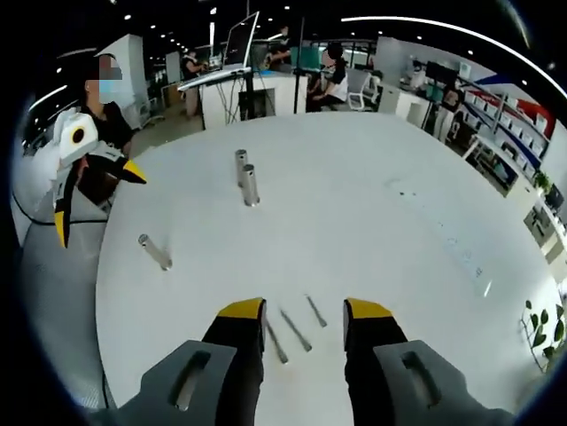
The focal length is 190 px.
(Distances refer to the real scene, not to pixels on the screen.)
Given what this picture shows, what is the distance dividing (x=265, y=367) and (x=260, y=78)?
2.08m

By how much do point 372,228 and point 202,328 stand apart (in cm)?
25.8

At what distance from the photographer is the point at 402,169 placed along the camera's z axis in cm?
38.9

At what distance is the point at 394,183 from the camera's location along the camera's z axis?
13.56 inches

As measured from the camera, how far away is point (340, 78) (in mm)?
1677

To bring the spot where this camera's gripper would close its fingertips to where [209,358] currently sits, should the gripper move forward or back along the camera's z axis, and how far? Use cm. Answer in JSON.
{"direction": "back", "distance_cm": 7.3}

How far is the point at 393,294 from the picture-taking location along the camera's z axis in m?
0.19

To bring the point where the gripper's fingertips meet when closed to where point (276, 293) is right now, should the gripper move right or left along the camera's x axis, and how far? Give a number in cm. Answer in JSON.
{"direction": "left", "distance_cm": 2.3}

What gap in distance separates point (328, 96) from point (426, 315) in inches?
89.43

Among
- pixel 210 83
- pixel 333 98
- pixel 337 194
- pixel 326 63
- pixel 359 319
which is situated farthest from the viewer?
pixel 333 98

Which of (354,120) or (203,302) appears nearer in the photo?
(203,302)

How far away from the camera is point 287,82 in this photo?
1.61 metres

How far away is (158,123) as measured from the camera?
278.8 centimetres

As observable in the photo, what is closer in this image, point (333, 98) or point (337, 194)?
point (337, 194)

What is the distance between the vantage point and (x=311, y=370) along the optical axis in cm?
13.7

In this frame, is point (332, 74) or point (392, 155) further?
point (332, 74)

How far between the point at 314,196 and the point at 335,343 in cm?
21.8

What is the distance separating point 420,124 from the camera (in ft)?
8.64

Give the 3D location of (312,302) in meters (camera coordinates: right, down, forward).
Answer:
(0.019, 0.091, 0.188)

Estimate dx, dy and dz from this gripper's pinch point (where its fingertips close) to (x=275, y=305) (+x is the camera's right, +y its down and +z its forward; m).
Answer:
(-0.025, 0.032, 0.058)

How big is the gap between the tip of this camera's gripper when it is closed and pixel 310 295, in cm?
7.4

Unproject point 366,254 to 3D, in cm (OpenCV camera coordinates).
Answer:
(9.4, 4.8, 23.2)

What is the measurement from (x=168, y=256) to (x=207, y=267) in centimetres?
6.6

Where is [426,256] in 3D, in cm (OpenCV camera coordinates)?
(19.7, 5.9, 22.8)

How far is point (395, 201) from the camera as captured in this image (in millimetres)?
307

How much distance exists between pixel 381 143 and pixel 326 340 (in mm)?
515

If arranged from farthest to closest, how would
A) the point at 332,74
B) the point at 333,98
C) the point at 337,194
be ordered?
the point at 333,98
the point at 332,74
the point at 337,194
